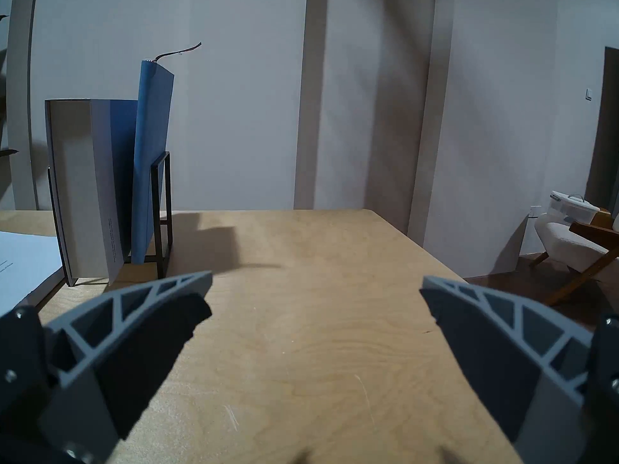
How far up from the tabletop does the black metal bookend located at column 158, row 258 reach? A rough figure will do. 13 centimetres
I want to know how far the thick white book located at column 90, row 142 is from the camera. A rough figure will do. 24 centimetres
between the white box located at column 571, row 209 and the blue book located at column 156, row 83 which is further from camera the white box
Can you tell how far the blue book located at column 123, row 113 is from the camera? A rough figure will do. 31 centimetres
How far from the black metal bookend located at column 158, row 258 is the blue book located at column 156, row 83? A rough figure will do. 20 centimetres
